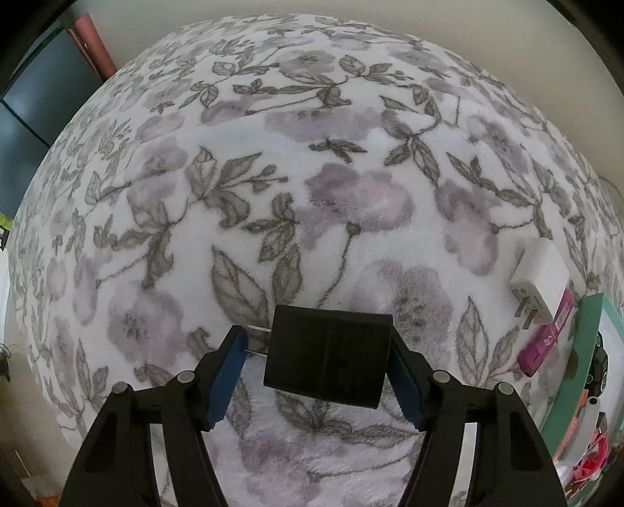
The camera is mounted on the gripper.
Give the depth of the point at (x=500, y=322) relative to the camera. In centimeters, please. 11.7 cm.
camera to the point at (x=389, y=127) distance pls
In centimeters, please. 14.5 cm.
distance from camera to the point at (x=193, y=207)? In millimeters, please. 145 mm.
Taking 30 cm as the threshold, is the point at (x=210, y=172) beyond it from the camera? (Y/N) N.
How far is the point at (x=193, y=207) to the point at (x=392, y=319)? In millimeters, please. 139 mm.
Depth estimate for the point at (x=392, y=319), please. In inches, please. 3.7 in.
